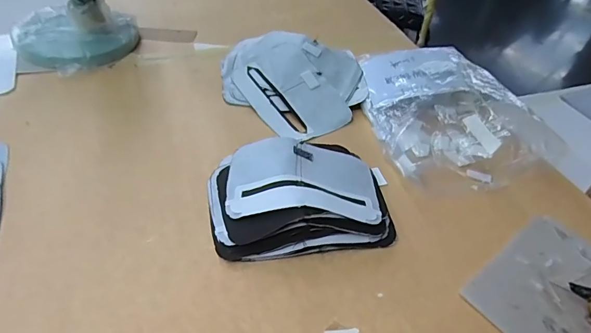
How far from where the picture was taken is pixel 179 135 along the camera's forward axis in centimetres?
59.6

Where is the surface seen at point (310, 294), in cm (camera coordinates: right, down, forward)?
(1.6, 13.6, 43.3)

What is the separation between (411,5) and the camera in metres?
1.495

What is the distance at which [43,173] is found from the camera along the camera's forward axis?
0.527 metres

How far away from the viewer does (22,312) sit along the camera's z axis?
0.391m

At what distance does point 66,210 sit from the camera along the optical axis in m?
0.485

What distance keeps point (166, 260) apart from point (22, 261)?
0.488ft

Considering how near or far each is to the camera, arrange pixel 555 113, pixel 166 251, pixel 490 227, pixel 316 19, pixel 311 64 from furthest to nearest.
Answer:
pixel 316 19 > pixel 555 113 > pixel 311 64 > pixel 490 227 > pixel 166 251

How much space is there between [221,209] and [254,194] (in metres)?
0.042

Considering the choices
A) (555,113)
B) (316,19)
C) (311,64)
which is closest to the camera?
(311,64)

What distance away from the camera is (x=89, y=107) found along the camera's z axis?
633 mm

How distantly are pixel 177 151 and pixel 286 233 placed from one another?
22.0 cm

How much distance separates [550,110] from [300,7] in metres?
0.626

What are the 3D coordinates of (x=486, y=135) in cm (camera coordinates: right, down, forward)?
(24.0, -3.9, 51.4)

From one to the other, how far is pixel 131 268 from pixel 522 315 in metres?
0.414

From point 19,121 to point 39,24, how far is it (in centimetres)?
27.4

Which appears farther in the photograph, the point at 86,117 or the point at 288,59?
the point at 288,59

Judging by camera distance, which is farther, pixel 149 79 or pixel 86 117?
pixel 149 79

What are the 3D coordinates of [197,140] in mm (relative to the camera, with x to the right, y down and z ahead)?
(-142, -38, 593)

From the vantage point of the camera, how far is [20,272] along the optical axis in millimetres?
425

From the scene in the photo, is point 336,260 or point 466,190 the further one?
point 466,190

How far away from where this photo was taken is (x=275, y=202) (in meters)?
0.461

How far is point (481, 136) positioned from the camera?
520mm
